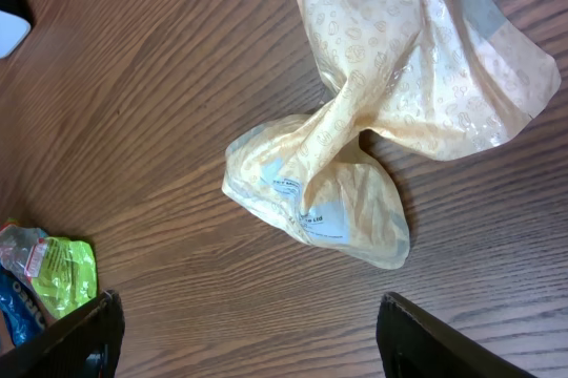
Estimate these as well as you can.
Prompt: Horizontally speaking, does the green packet at pixel (60, 272) need to move left or right to be in the middle of the image?
1. left
2. right
Response: 2.

Prompt: On screen, must the green packet at pixel (60, 272) move down or up to reach the cream plastic packet at pixel (439, 79)?
1. down
2. up
Response: 2.

Prompt: If you use the green packet at pixel (60, 272) as a reference, is the cream plastic packet at pixel (439, 79) on the left or the right in the photo?
1. right
2. left
Response: 1.

Prompt: Is the green packet at pixel (60, 272) closer to the camera than the cream plastic packet at pixel (439, 79)? Select closer if so, farther if not.
1. farther
2. closer
Response: 1.

